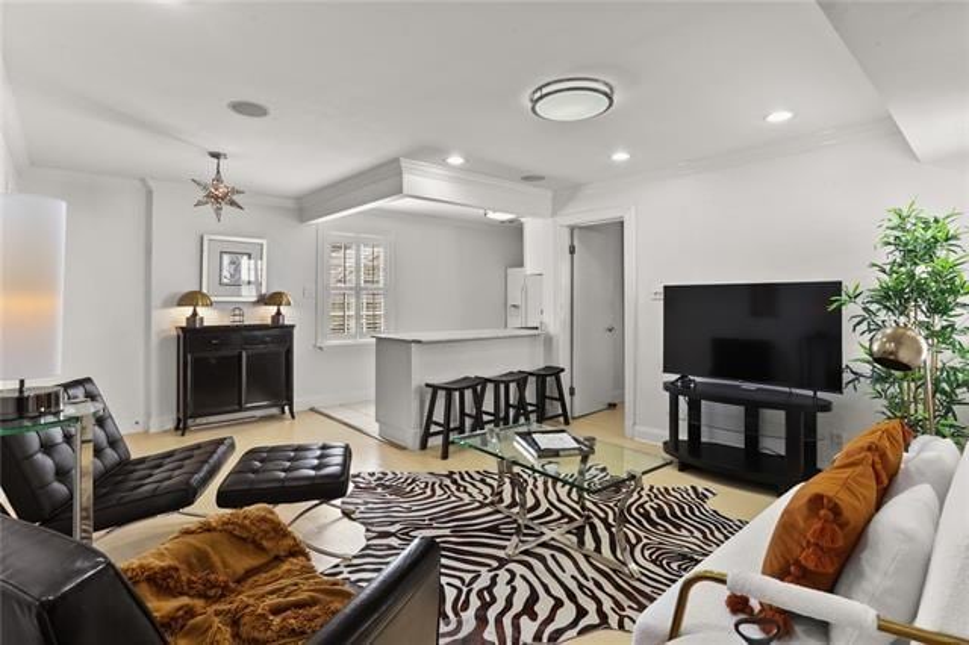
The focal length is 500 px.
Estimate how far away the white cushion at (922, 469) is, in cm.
154.2
